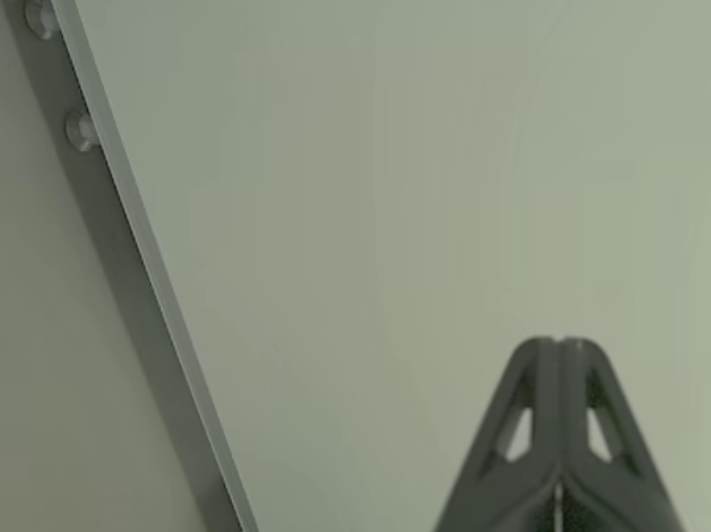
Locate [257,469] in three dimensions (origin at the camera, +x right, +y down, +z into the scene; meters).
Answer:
(-0.099, 0.211, 0.826)

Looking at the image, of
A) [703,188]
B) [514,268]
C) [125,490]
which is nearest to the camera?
[703,188]

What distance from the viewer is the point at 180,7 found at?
0.606m

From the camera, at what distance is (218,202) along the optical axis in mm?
681

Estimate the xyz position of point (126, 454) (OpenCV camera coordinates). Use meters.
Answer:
(-0.215, 0.182, 0.792)

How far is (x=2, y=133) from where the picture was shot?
0.673 m

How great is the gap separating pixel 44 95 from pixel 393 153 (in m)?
0.304

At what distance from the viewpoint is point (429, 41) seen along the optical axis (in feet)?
1.854

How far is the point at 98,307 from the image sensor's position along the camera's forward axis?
2.527ft

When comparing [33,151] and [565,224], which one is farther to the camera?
[33,151]

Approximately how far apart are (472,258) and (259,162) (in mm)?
185

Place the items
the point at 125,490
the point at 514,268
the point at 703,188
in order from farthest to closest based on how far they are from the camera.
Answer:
the point at 125,490 > the point at 514,268 > the point at 703,188

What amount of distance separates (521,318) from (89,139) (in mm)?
407

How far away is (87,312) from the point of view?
2.470ft

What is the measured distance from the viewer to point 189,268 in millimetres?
722

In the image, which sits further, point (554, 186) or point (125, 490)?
point (125, 490)

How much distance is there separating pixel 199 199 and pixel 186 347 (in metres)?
0.159

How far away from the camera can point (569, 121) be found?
1.841 feet

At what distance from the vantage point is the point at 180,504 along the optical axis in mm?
875

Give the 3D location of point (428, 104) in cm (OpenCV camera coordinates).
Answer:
(5.4, -12.1, 58.8)

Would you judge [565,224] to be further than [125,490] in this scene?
No

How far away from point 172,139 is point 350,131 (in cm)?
14.5

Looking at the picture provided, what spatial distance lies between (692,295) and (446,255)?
0.207 m
